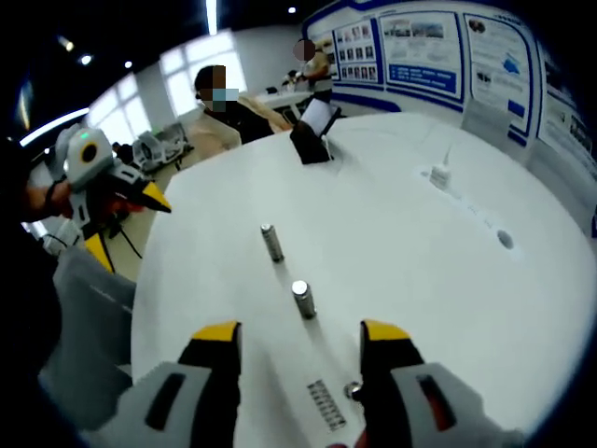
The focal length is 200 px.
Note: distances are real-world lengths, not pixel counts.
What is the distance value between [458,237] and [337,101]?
3.845m

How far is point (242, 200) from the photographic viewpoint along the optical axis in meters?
0.356

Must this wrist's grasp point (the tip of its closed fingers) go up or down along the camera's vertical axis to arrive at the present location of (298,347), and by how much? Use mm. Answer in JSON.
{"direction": "down", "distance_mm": 49}

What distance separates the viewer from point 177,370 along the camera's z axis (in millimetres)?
50

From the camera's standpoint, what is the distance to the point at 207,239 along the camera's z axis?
0.294 metres

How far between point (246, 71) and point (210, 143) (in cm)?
363.7

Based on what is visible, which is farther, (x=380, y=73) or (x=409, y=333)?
(x=380, y=73)

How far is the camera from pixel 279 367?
0.496 feet

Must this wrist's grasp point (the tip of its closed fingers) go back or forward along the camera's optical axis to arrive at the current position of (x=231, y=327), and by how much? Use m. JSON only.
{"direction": "back", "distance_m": 0.031}

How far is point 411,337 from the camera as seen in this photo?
148 millimetres

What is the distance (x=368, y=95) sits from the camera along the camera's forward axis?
7.619 ft

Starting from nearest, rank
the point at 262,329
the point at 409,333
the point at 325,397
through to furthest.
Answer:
1. the point at 325,397
2. the point at 409,333
3. the point at 262,329

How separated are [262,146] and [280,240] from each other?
0.414 m

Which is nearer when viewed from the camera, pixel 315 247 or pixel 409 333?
pixel 409 333

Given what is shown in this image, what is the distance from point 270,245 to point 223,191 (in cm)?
24.4

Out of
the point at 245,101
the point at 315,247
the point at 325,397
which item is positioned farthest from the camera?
the point at 245,101

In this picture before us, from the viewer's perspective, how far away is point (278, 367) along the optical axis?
0.151 meters

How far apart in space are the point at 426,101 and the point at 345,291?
2418 millimetres

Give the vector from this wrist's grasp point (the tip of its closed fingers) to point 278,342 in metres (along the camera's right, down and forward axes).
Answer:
(-0.027, 0.047, 0.045)

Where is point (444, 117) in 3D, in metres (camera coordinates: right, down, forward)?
(1.526, -1.218, 1.407)

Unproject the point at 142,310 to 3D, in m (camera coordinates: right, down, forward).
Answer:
(-0.243, 0.121, 0.206)

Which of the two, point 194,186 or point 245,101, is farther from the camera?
point 245,101

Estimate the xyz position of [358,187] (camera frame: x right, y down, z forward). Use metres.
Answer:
(0.100, -0.077, 0.329)

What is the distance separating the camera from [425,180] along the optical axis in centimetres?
31.8

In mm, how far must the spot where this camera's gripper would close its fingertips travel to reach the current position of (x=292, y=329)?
66

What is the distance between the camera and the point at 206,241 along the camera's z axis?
0.291 metres

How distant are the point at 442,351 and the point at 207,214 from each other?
0.415m
